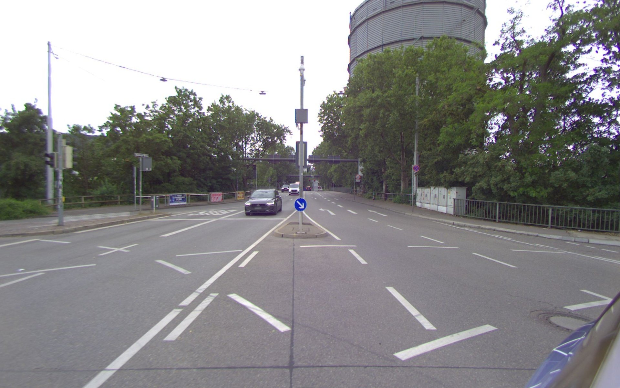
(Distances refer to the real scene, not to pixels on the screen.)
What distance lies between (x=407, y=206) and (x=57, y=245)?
2088cm

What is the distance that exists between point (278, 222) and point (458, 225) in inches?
319

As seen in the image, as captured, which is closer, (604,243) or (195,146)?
(604,243)

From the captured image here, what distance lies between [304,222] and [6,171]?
73.6 ft

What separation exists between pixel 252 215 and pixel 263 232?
20.6 feet

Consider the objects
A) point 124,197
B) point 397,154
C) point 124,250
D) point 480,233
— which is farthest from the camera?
point 397,154

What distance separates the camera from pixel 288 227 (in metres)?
10.3

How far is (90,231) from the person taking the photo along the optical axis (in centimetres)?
1130

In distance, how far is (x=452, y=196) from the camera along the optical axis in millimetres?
19432

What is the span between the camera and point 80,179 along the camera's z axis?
1202 inches

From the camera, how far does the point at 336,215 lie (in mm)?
17092

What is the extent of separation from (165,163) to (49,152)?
58.6 ft

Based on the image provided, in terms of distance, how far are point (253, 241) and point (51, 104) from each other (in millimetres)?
22851

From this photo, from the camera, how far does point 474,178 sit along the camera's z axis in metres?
17.6

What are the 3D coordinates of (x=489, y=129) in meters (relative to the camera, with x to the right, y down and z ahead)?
(10.50, -3.37, 18.32)

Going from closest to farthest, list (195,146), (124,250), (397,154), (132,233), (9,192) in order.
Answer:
(124,250) < (132,233) < (9,192) < (397,154) < (195,146)

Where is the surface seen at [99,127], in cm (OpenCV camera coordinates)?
(-1750, -513, 2725)

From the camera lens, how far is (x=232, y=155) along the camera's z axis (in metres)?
41.6

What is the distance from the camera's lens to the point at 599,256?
8.26 metres

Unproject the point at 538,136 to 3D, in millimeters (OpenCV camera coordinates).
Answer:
(13152, -2893, 18113)

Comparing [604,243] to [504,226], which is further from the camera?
[504,226]

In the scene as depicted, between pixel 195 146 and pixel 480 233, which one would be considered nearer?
pixel 480 233

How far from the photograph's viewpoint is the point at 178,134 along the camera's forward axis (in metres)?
32.6
